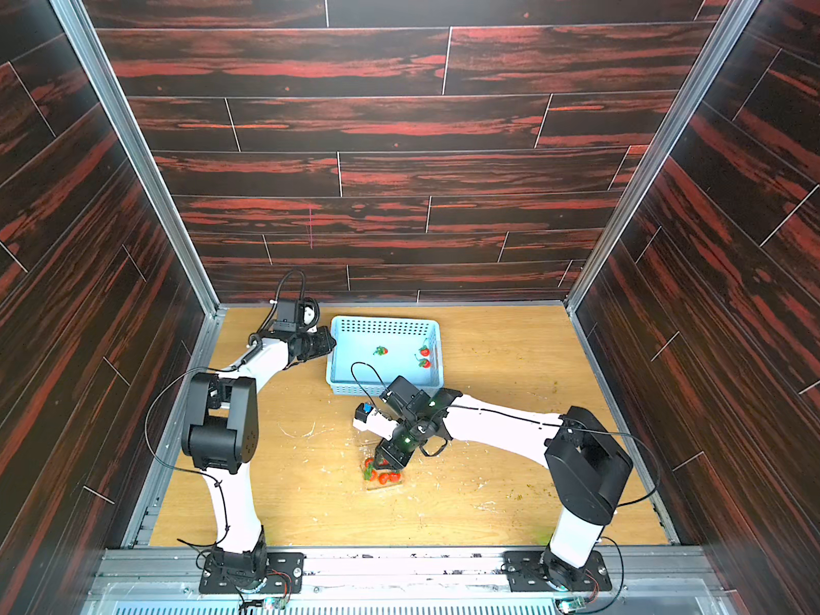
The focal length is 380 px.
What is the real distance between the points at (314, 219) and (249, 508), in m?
0.711
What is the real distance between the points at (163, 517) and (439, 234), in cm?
96.5
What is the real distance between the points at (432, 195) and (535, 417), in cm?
64.1
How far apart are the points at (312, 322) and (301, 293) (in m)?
0.077
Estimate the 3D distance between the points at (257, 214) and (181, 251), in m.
0.264
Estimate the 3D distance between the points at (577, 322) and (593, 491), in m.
0.920
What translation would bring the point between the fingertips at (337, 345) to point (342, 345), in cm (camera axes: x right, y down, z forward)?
0.5, 0.1, 8.1
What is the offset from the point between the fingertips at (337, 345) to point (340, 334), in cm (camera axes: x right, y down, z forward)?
-0.1, -2.9, 8.6
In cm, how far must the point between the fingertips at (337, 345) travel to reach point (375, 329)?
13.2
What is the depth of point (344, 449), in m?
0.919
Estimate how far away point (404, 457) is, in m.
0.753
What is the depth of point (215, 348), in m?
1.137
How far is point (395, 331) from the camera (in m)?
1.079
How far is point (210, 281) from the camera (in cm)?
119.0
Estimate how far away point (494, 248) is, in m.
1.077
